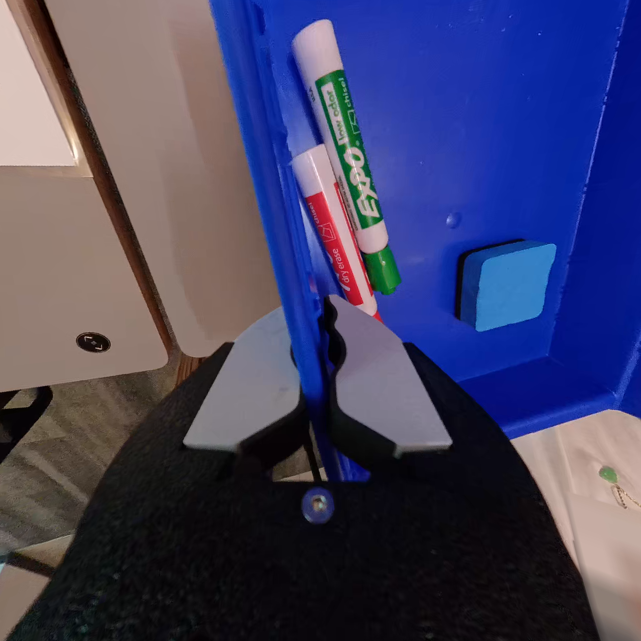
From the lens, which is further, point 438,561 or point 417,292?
point 417,292

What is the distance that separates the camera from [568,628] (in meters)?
0.037

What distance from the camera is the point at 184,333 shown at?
376 millimetres

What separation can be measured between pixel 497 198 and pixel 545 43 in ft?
0.230

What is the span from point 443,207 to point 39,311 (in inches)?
16.54

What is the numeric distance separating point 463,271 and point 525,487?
0.153 m

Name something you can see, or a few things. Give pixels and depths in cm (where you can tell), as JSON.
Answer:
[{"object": "white sheet", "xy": [589, 503]}, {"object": "green marker", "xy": [341, 156], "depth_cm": 12.3}, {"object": "blue bin", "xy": [468, 139], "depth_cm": 14.7}, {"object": "small blue eraser", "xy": [506, 284], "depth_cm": 16.9}, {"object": "red marker", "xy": [329, 229], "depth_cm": 13.7}]

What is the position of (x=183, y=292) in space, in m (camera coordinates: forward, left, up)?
(0.338, 0.173, 0.035)

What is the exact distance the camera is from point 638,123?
0.469 ft

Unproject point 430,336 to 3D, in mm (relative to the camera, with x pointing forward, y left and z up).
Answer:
(200, -82, -12)

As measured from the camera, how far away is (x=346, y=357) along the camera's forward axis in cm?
8.8

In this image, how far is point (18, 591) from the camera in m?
1.951

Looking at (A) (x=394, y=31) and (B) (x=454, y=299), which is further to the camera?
(B) (x=454, y=299)

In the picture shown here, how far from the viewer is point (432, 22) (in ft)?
0.401

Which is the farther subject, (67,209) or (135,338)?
(135,338)

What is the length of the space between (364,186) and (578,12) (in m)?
0.135

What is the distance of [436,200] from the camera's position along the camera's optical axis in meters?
0.158

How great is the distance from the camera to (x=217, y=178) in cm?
27.5
